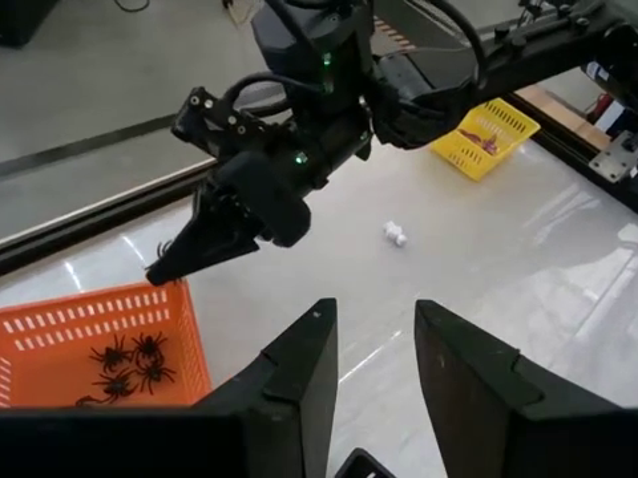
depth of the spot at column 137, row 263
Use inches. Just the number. 17.3
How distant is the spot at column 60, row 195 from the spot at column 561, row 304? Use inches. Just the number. 62.1
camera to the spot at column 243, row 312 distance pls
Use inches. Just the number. 16.8
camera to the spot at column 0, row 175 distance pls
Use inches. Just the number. 60.3
